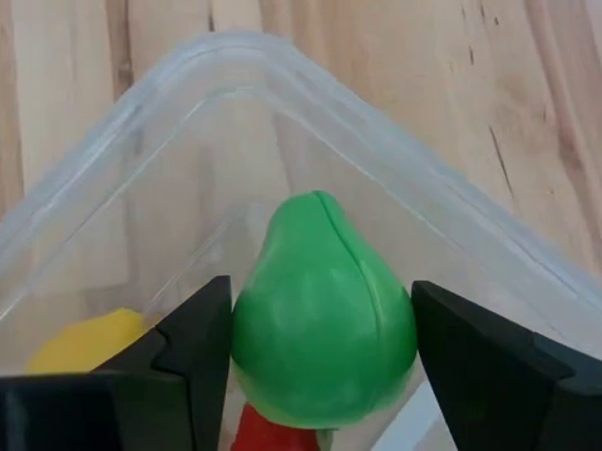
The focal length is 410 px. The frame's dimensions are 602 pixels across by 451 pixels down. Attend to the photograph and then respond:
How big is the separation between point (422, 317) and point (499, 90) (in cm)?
11.9

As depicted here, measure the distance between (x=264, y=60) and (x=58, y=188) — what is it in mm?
104

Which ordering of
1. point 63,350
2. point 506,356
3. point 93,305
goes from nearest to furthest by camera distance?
point 506,356, point 63,350, point 93,305

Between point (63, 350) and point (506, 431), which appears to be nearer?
point (506, 431)

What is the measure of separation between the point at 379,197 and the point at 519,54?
0.09 m

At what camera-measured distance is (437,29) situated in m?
0.18

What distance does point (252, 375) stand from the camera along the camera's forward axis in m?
0.09

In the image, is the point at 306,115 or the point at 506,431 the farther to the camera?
the point at 306,115

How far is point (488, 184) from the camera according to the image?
167 mm

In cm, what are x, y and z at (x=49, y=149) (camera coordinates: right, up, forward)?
(-10.9, 3.3, 17.1)

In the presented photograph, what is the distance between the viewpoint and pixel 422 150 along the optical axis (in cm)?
16.9

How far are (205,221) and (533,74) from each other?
0.493 ft

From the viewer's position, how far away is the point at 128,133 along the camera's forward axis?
0.562 ft

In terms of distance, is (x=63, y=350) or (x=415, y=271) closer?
(x=63, y=350)

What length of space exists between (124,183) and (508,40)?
0.17 m

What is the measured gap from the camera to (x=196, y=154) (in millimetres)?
169

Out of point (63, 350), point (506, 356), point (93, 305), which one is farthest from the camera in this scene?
point (93, 305)

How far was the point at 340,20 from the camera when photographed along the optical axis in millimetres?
179

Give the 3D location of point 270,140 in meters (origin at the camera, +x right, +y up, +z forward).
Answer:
(-0.013, 0.035, 0.170)

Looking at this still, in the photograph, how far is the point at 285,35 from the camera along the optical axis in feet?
0.58

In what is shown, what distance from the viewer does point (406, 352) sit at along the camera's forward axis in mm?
93

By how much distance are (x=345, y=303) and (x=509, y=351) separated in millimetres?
32

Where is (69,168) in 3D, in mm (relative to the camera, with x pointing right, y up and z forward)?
(-99, 24, 169)
